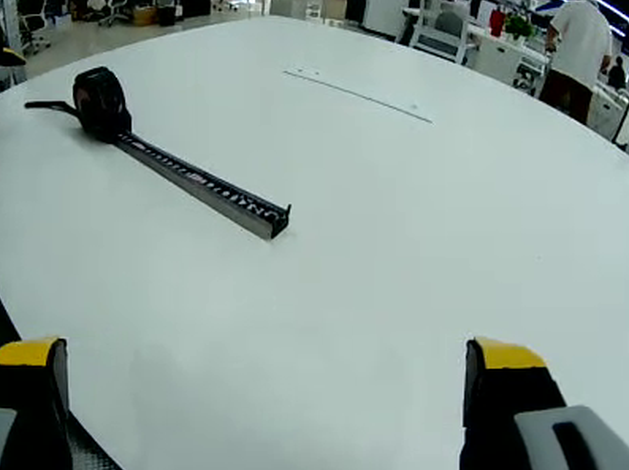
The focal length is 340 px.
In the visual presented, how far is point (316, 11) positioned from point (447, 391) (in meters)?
5.752

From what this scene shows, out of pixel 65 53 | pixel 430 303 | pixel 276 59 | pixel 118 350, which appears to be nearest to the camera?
pixel 118 350

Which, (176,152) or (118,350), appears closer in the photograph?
(118,350)

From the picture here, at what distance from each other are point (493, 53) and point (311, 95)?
315.9cm

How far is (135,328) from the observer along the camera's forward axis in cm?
20.4

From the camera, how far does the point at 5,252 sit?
20.7 cm

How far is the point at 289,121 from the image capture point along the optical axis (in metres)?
0.453

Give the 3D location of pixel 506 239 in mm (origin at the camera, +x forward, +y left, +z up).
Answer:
(347, -224, -13)

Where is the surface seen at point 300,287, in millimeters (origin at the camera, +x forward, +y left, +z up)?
(260, 10, -41)

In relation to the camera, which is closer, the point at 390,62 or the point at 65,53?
the point at 390,62

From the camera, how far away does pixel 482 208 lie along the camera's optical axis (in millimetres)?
382

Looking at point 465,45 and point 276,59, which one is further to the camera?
point 465,45

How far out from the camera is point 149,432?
15.8 centimetres

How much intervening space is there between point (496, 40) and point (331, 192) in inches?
132.30

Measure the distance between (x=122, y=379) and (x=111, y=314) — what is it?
0.173 feet

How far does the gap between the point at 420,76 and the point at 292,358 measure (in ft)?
2.517

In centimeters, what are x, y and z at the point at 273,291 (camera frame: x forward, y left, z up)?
(25.2, 3.0, -4.4)

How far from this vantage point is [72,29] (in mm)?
3307

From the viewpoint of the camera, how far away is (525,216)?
1.276 ft

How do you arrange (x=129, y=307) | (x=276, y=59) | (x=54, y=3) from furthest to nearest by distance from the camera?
1. (x=54, y=3)
2. (x=276, y=59)
3. (x=129, y=307)

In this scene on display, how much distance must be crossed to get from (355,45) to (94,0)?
4.913 meters

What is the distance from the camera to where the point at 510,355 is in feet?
0.311

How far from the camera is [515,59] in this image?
8.359 feet
